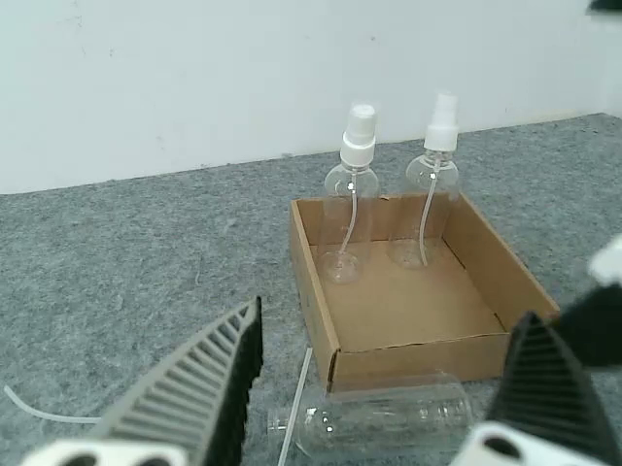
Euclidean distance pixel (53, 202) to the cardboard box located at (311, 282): 319 mm
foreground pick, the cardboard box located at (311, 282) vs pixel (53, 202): The cardboard box located at (311, 282)
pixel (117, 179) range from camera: 525 mm
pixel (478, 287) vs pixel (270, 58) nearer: Pixel (478, 287)
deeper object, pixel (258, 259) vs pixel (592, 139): Pixel (592, 139)
